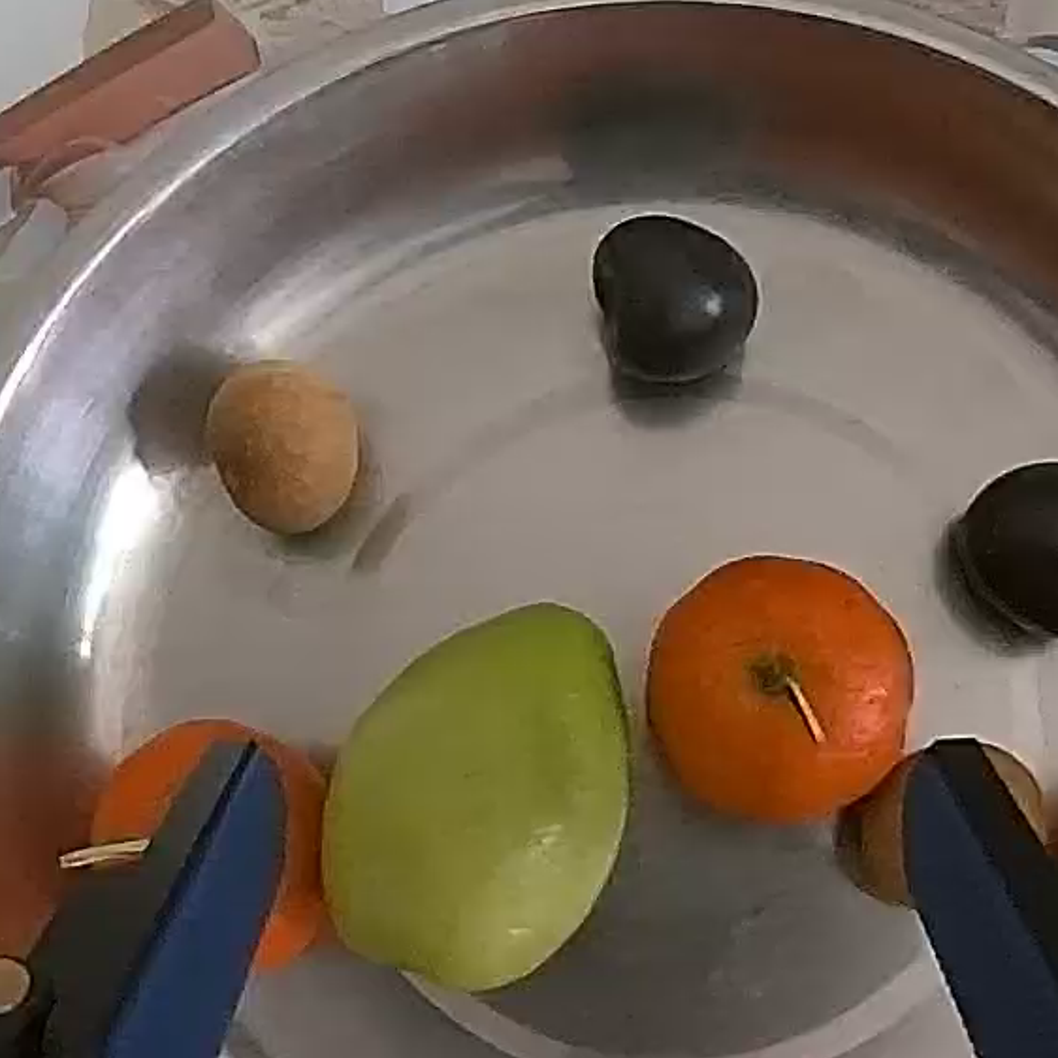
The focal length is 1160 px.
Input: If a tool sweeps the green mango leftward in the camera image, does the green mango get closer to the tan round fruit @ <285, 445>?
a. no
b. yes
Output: b
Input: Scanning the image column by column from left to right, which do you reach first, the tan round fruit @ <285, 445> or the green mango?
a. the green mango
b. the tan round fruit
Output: b
